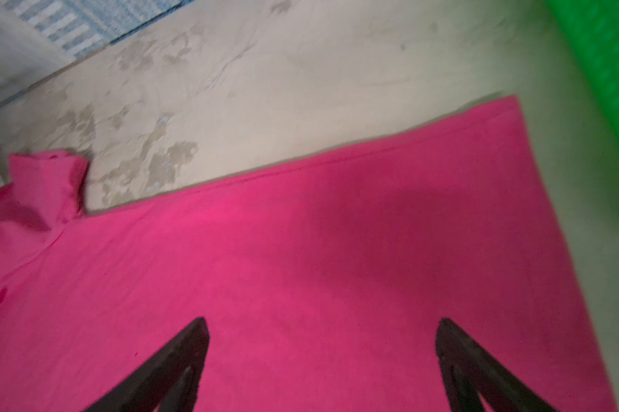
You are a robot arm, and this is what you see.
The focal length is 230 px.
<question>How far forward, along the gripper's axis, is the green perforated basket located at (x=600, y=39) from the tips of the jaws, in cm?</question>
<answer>About 7.4 cm along the axis.</answer>
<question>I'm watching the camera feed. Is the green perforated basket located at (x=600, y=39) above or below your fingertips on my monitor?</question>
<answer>The green perforated basket located at (x=600, y=39) appears above the fingertips in the photo.</answer>
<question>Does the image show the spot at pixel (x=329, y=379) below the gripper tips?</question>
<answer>Yes.</answer>
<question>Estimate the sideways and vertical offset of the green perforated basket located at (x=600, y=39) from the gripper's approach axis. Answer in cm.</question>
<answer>It's 13.8 cm right and 10.4 cm up.</answer>
